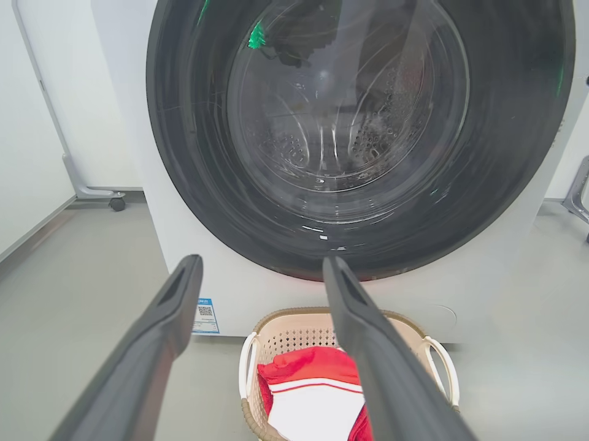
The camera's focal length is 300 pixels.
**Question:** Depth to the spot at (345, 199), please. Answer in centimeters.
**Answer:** 47.3 cm

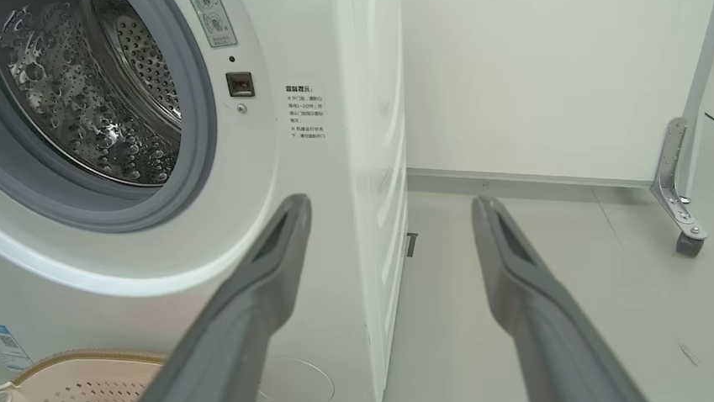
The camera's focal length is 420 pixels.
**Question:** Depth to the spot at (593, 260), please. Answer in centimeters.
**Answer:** 80.8 cm

